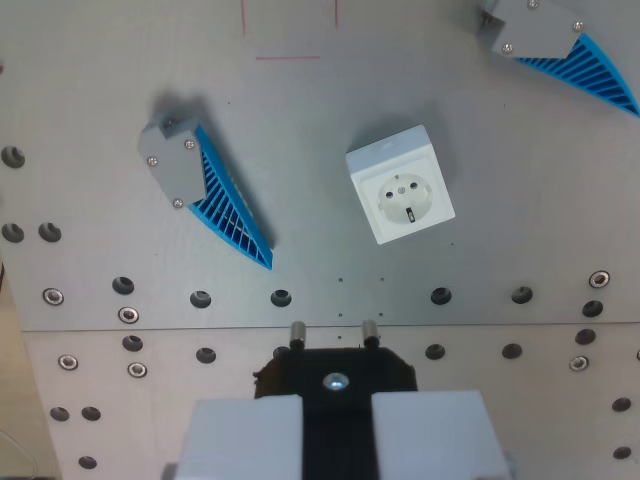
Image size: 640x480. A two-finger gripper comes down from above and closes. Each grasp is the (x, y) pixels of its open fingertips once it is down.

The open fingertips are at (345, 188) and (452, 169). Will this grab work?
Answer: Yes

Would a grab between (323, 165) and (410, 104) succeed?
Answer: No

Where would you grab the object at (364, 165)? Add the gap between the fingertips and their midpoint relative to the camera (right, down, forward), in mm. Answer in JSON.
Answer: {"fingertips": [[348, 201], [452, 163]], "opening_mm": 82, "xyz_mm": [57, -47, 455]}

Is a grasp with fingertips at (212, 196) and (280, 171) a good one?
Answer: No

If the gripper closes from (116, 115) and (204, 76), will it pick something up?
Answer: No

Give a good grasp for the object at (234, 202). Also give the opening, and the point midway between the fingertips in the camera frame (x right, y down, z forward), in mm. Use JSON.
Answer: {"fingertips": [[167, 205], [251, 173]], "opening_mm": 71, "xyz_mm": [-88, -43, 468]}

